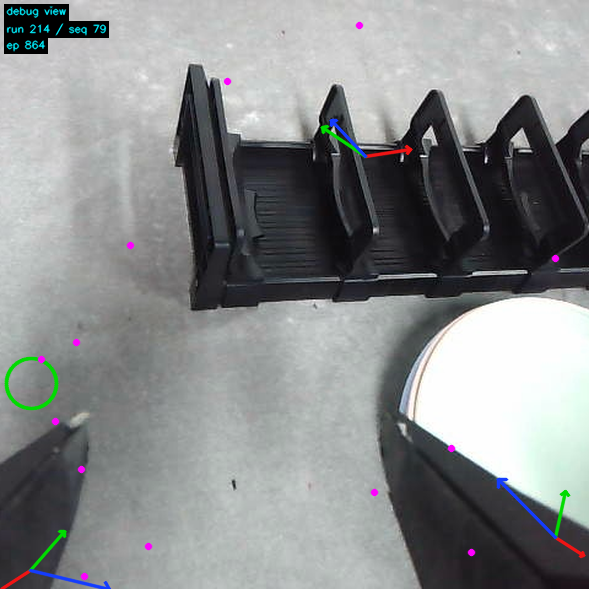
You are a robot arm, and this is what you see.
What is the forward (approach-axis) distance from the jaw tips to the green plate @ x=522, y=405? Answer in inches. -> 8 in
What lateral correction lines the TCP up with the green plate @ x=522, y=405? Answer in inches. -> 7 in right
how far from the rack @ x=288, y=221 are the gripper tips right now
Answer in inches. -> 10 in
